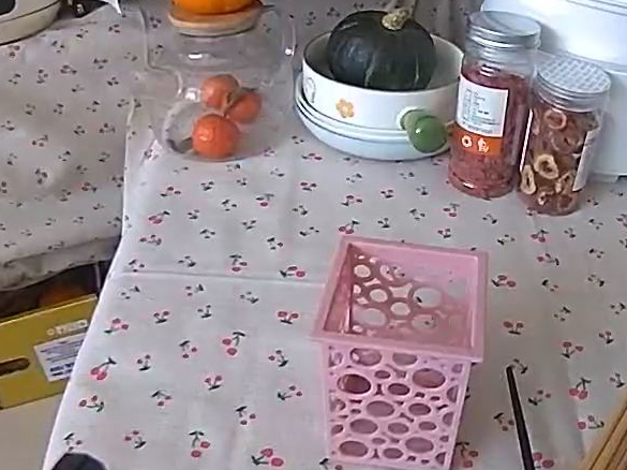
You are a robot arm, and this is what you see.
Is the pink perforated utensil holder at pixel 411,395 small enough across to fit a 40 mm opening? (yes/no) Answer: No.
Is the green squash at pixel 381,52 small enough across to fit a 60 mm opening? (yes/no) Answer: No.
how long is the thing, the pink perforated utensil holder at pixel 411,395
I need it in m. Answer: 0.120 m.
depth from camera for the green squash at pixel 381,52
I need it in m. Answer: 0.545 m.
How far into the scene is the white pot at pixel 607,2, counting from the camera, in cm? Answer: 45.8 cm.
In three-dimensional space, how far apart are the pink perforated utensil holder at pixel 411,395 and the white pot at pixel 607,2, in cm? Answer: 34.5 cm.
